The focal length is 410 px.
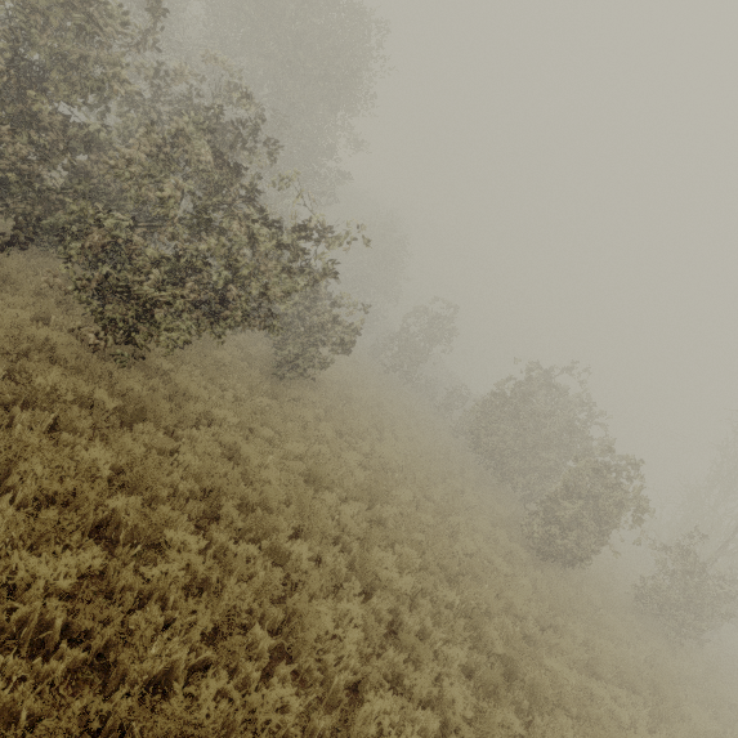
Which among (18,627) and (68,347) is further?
(68,347)

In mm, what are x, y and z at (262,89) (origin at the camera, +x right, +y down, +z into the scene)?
(-6003, -15786, 22908)

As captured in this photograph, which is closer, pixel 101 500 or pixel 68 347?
pixel 101 500

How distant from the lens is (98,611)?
4266 millimetres

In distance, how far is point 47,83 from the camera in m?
8.77

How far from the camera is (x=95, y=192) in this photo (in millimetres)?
10201

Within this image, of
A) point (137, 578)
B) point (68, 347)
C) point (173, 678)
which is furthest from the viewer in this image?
point (68, 347)

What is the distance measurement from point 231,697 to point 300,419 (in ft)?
27.9

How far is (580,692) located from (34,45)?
1619 centimetres

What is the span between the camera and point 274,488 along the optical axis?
25.2 ft

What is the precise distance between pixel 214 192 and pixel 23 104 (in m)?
3.98

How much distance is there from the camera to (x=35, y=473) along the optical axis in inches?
222

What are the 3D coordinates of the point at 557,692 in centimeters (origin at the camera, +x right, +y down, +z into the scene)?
(350, 599, 776)

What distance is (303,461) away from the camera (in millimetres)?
10354

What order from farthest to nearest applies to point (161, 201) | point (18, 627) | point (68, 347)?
point (68, 347) > point (161, 201) > point (18, 627)

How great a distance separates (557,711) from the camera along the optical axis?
699 cm

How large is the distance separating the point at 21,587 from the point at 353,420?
1108 centimetres

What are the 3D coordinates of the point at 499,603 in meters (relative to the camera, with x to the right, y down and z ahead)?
(2.88, 5.16, 9.20)

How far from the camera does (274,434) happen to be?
10714 mm

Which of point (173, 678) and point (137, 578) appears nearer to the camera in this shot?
point (173, 678)

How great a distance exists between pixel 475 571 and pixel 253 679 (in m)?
7.43

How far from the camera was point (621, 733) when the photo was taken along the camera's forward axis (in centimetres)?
765

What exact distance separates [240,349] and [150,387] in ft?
21.2
